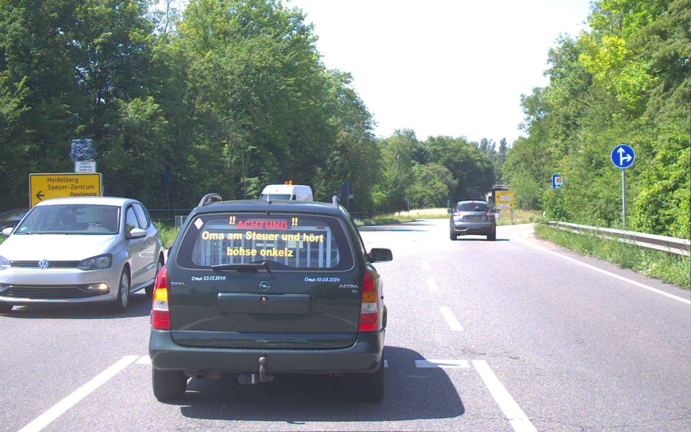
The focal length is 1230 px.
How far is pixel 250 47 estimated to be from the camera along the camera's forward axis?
2905 inches

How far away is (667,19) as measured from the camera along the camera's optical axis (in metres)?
41.7

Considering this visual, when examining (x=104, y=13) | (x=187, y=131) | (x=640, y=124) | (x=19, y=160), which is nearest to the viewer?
(x=640, y=124)

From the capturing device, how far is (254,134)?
75474 millimetres

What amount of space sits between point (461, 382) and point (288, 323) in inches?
100

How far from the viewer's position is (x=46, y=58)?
201ft

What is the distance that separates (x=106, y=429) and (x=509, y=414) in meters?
2.73

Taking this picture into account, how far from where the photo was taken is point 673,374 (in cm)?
1052

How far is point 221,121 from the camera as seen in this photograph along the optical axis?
71699 mm

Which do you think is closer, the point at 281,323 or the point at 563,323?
the point at 281,323

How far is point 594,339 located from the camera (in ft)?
43.0

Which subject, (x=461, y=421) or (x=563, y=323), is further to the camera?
(x=563, y=323)

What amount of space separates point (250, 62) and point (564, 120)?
19.1 meters

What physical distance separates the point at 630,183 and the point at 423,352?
26.4 meters

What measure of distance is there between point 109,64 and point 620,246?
4098 cm

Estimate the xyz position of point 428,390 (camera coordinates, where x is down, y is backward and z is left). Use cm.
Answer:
(138, -959, -66)

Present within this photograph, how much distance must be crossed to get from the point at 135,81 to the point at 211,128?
22.0 ft

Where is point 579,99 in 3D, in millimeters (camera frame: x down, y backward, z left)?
(-5887, -65265, -12499)

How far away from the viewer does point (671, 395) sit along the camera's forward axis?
371 inches

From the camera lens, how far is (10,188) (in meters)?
51.8

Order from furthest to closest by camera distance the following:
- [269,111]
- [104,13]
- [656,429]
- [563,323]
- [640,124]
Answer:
[269,111] > [104,13] > [640,124] > [563,323] > [656,429]

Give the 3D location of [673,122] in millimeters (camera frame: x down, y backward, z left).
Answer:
(-2653, -37188, -9971)

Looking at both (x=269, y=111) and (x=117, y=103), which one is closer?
(x=117, y=103)
